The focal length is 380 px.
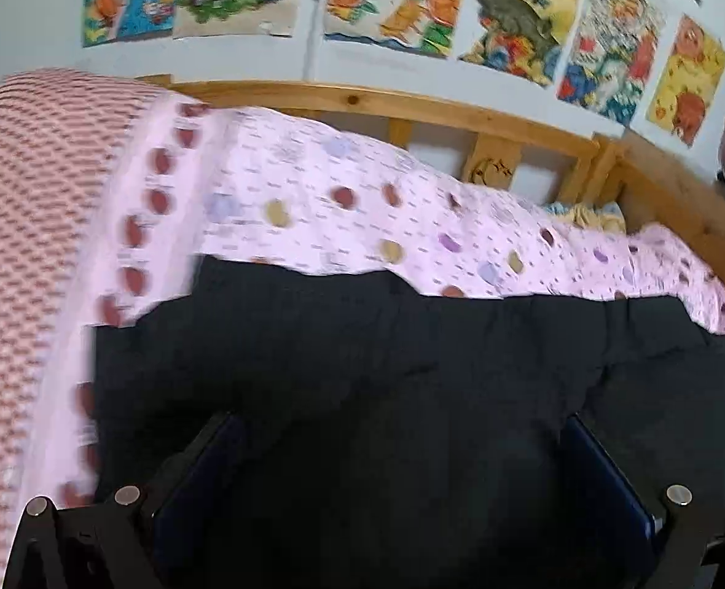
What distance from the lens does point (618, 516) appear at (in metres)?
0.064

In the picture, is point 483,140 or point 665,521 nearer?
point 665,521

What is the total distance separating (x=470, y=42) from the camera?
612mm

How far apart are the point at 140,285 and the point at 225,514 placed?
0.450 ft

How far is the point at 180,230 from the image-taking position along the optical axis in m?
0.201

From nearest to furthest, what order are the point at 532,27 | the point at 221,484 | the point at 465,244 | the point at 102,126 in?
the point at 221,484, the point at 102,126, the point at 465,244, the point at 532,27

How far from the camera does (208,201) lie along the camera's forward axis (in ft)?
0.695

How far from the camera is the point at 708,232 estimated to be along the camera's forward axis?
461 mm

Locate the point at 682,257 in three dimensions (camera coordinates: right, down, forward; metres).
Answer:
(0.405, -0.052, 0.354)

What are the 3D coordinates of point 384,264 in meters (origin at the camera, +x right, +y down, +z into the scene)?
(0.015, -0.020, 0.256)

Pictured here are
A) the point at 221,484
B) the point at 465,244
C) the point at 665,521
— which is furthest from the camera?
the point at 465,244

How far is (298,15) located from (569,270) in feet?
2.147

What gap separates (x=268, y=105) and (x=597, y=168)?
0.717 meters

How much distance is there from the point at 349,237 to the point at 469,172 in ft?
1.956

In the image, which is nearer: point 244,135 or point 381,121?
point 244,135

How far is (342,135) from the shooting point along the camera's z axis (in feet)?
0.919

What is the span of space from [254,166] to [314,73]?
1.814 feet

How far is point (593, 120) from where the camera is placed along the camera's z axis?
27.88 inches

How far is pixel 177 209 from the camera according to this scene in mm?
202

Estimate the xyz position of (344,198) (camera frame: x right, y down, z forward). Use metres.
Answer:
(-0.013, -0.067, 0.259)

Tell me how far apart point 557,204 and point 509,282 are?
609mm

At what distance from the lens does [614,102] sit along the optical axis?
0.671m

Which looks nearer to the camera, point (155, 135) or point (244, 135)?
point (155, 135)
